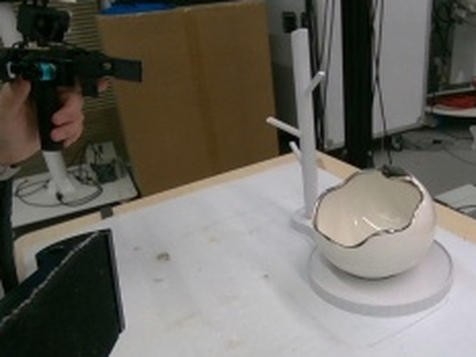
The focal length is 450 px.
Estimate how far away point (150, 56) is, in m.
1.891
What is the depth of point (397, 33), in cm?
234.4
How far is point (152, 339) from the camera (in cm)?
46.2
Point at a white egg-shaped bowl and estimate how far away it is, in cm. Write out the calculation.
Location: (374, 218)
Edges: (312, 222), (433, 222)
Span in pixels = 433 − 312 = 121 px
Real span ≈ 13.0 cm
Distance from the camera = focal length × real span ÷ span in pixels = 450 × 13.0 ÷ 121 = 48.3 cm
